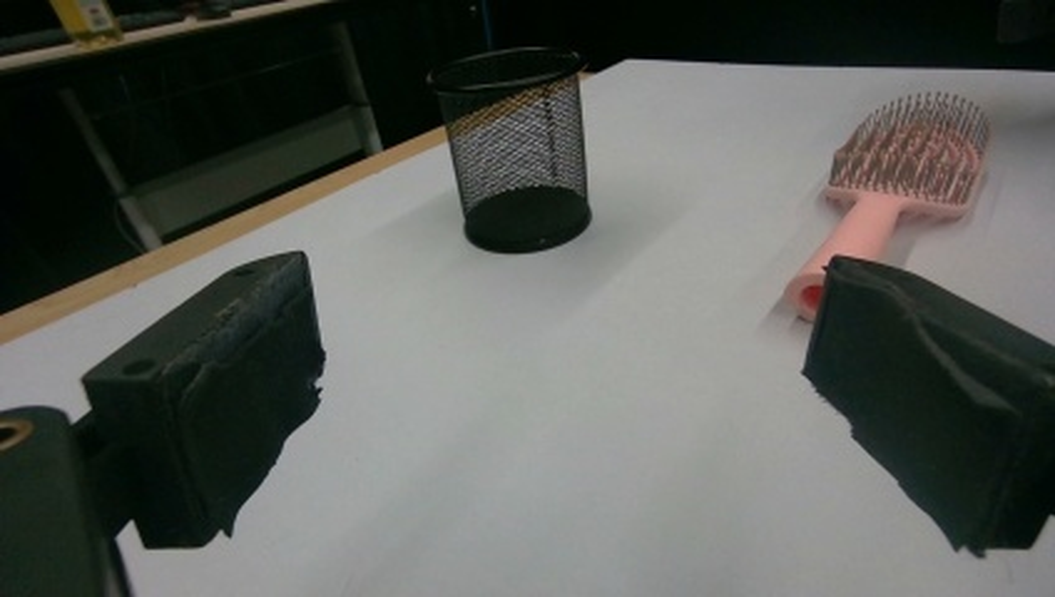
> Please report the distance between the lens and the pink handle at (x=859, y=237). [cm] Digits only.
25.8
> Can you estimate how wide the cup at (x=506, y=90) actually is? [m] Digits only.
0.078
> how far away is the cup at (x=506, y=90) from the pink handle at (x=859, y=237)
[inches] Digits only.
7.3
